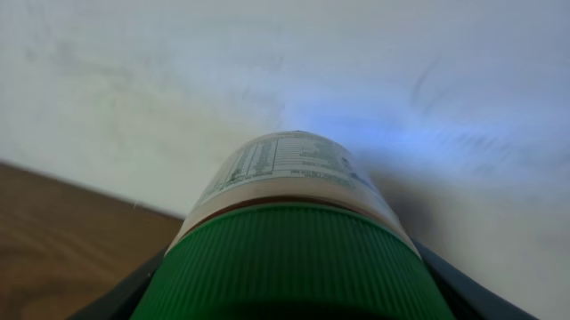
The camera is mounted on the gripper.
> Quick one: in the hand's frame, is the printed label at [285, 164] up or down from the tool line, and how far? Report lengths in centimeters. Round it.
It's 3 cm up.
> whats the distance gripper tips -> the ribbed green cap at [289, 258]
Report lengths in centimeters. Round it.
Around 4 cm, I'd say.
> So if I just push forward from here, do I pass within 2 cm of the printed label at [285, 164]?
Nope
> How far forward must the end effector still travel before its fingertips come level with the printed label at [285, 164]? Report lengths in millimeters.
Close to 6 mm.
